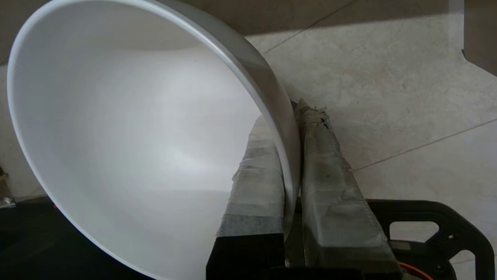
The point at (392, 24) — depth? Use a full sentence. The point at (392, 24) has a depth from the camera of 54.7 centimeters.
what depth is the point at (434, 19) at
Use a full sentence. As far as I can tell, the point at (434, 19) is 52.3 centimeters from the camera.
Estimate depth: the point at (395, 64). Use a full sentence. The camera sees the point at (395, 64) at a depth of 57.7 centimeters.
How far does the camera sit from the point at (385, 66)? Use a full sentence. The distance from the camera to the point at (385, 66) is 58.2 centimeters.
Work out how far the point at (345, 43) is from the camera's viewpoint. Use a full sentence. Measured from the camera, the point at (345, 43) is 58.5 centimeters away.
Give me the range from the camera to the point at (458, 94). Use a full sentence. Relative to the camera, the point at (458, 94) sits at a depth of 56.7 centimeters.
